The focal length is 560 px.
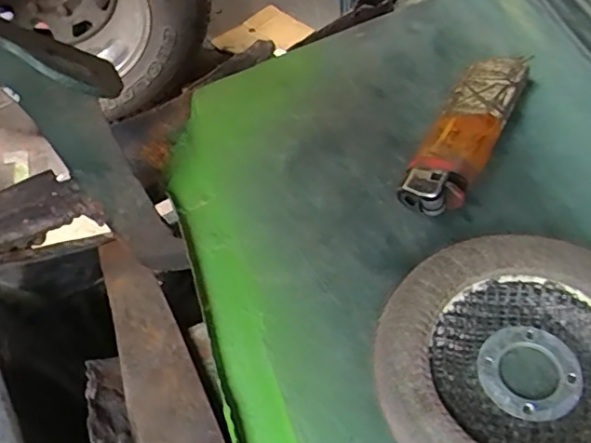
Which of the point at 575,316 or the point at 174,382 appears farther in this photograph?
the point at 174,382

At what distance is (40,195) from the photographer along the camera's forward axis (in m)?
0.267

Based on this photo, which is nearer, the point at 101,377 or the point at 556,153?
the point at 556,153

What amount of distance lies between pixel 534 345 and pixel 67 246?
0.293 metres

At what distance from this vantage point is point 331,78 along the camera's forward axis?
0.249 metres

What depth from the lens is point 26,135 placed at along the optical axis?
1.456 meters

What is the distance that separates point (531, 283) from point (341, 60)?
0.138 meters

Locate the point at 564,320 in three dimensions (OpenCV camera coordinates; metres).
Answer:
(0.080, 0.029, 0.165)

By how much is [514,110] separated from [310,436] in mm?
141

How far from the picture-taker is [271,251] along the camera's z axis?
0.197m

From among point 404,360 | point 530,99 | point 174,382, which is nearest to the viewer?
point 404,360

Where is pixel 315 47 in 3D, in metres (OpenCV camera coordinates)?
(0.010, -0.083, 0.267)

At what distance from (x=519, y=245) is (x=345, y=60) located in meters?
0.125

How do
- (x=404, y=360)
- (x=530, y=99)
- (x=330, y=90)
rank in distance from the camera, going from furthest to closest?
(x=330, y=90), (x=530, y=99), (x=404, y=360)

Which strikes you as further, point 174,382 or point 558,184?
point 174,382

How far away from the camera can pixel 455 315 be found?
0.169 meters

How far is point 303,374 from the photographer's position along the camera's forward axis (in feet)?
0.553

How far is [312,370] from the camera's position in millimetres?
169

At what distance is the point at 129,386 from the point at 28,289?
0.103 m

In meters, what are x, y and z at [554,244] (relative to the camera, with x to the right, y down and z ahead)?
(0.081, 0.007, 0.173)

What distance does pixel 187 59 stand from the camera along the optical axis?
4.948 feet

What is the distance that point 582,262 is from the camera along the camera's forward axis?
16.8 cm

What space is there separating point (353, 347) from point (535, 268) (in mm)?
61
